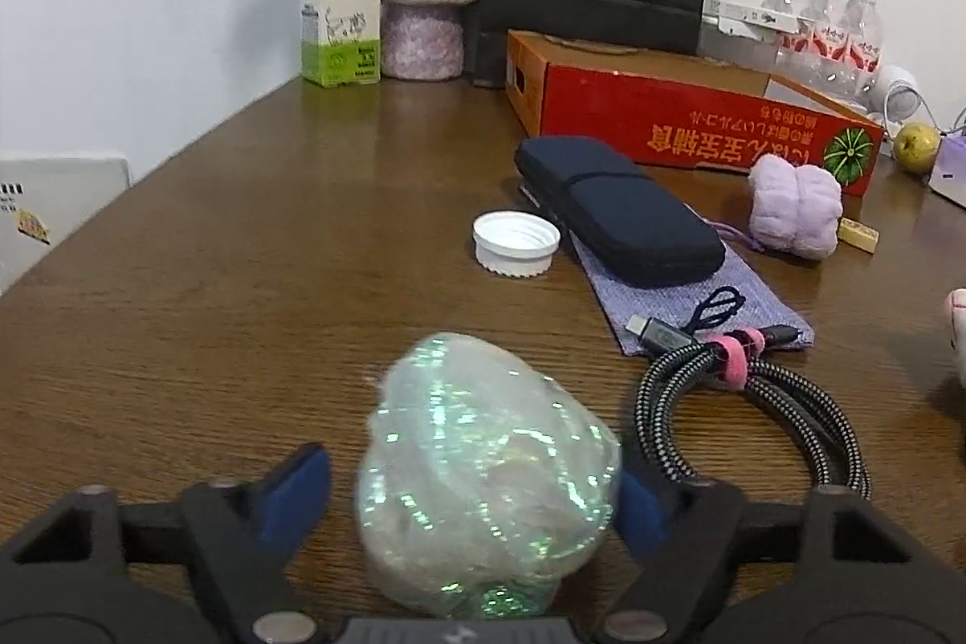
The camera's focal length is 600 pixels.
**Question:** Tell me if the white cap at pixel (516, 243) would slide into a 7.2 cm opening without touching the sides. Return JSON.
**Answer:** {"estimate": true}

